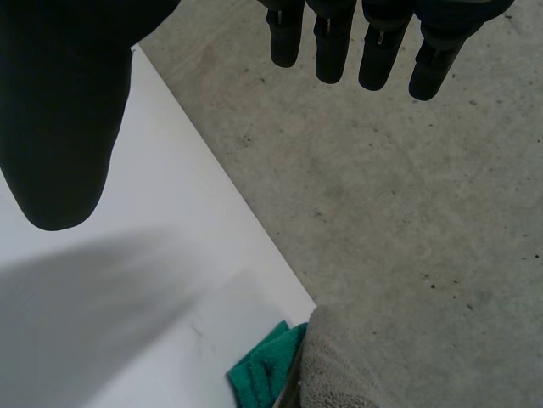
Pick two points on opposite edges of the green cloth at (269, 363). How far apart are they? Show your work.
Real size ≈ 3.6 cm
Opposite edges: (249, 352), (287, 374)
Size in the image = √((287 - 249)² + (374 - 352)²) = 44 px
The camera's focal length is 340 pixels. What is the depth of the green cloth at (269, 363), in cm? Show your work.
Distance from the camera = focal length × real size / size in the image = 340 × 3.6 / 44 = 27.8 cm
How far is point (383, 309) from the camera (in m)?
0.648
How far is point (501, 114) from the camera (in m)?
0.574
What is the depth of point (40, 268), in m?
0.204
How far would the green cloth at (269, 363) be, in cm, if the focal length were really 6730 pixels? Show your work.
Distance from the camera = focal length × real size / size in the image = 6730 × 3.6 / 44 = 550.6 cm
